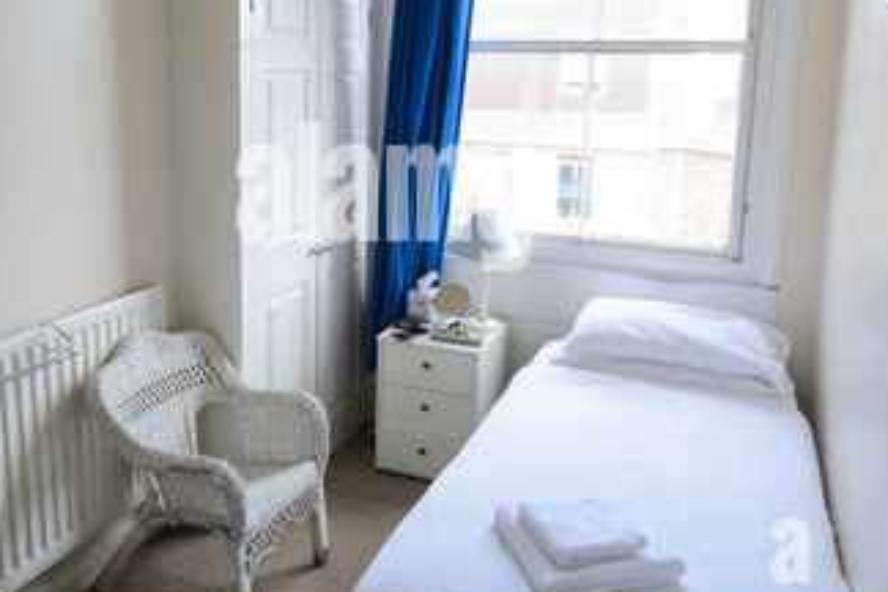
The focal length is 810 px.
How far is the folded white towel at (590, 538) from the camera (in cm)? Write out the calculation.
Edges: (531, 537), (640, 531)
Physical span ~ 23.1 cm
Span in the image = sqrt((640 - 531)**2 + (537 - 531)**2) = 109 px
Distance = focal length * physical span / span in the image = 810 * 23.1 / 109 = 171.7 cm
